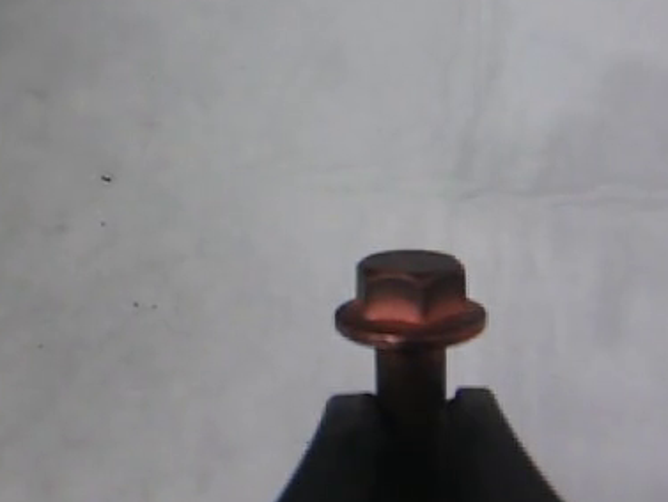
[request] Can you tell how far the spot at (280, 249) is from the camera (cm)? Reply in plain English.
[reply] The spot at (280, 249) is at a depth of 26.2 cm.
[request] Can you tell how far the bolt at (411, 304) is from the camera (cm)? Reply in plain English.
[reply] The bolt at (411, 304) is at a depth of 9.8 cm.
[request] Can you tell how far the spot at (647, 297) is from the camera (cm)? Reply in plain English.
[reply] The spot at (647, 297) is at a depth of 24.8 cm.
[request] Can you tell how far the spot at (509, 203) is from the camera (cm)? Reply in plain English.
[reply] The spot at (509, 203) is at a depth of 25.4 cm.
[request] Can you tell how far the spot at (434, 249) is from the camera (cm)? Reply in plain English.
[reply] The spot at (434, 249) is at a depth of 25.6 cm.
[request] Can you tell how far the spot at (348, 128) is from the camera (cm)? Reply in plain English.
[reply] The spot at (348, 128) is at a depth of 26.0 cm.
